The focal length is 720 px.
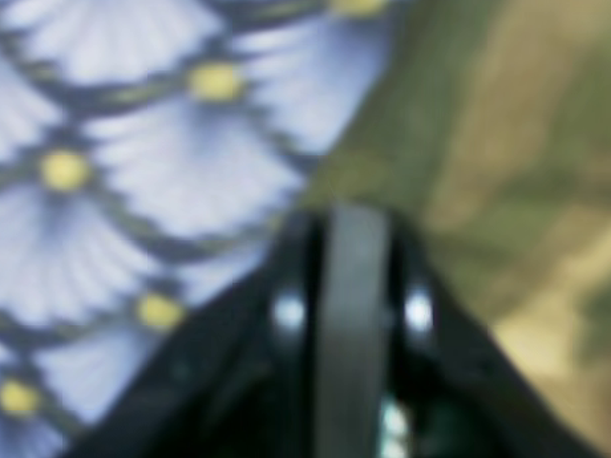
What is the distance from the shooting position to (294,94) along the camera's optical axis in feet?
0.391

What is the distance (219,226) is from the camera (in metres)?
0.120

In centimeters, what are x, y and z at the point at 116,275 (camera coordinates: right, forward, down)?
(-3.0, 11.8, 0.8)

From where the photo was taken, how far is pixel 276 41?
0.384 feet

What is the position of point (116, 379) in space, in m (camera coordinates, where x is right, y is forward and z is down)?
(-0.032, 0.121, 0.026)

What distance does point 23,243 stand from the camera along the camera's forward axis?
0.113 m

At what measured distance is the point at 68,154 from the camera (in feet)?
0.369

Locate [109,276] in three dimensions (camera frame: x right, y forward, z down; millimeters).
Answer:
(-31, 118, 8)

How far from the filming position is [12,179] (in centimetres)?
11.1

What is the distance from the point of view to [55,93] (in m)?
0.111

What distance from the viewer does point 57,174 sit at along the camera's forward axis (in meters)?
0.113

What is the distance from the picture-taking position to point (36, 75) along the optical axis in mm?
110
